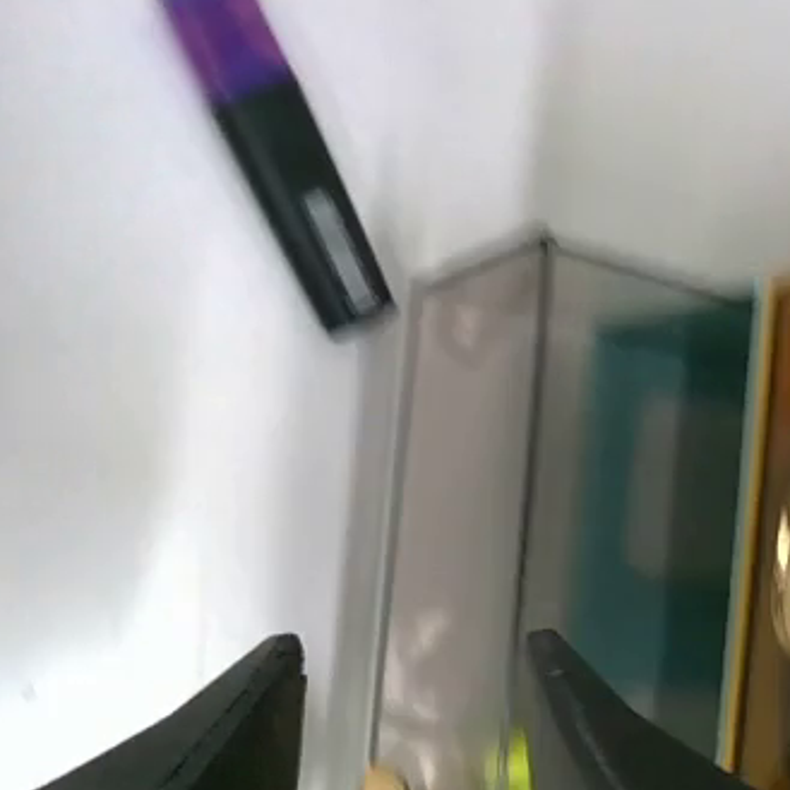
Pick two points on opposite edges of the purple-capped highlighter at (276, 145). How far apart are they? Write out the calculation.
True span: about 2.5 cm
Opposite edges: (238, 164), (316, 127)
Span in pixels = sqrt((316 - 238)^2 + (164 - 127)^2) = 86 px
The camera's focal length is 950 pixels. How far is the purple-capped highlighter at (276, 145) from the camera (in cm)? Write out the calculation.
Distance from the camera = focal length * true span / span in pixels = 950 * 2.5 / 86 = 27.6 cm
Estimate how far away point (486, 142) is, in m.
0.312
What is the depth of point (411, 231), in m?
0.300
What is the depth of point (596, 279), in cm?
33.5
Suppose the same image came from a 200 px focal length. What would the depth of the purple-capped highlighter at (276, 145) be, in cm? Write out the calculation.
Distance from the camera = focal length * true span / span in pixels = 200 * 2.5 / 86 = 5.8 cm
